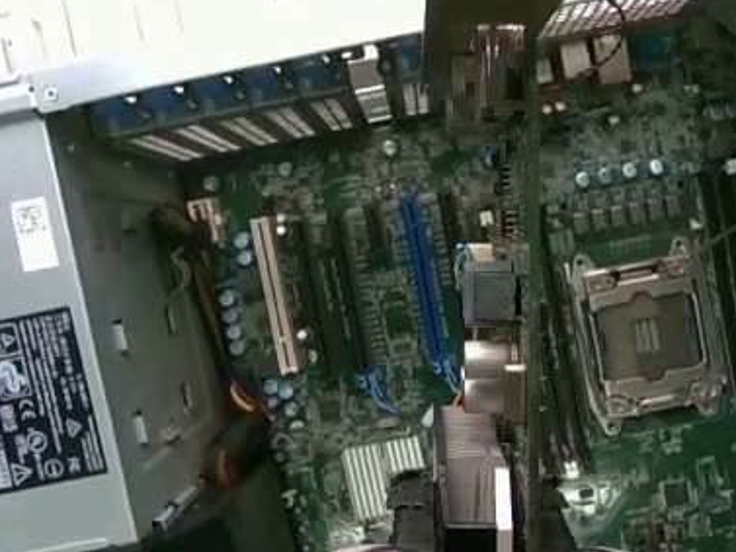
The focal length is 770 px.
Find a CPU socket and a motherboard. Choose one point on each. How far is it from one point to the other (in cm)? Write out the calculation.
CPU socket: at (649, 340), depth ≈ 42.7 cm
Motherboard: at (678, 377), depth ≈ 42.7 cm
Offset across the image ≈ 2.6 cm
Depth offset = 42.7 - 42.7 = 0.0 cm
Distance = √(offset across the image² + depth offset²) = √(2.6² + 0.0²) = 2.6 cm
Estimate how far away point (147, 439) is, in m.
0.317
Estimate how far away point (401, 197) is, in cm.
42.2
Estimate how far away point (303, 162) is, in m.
0.424
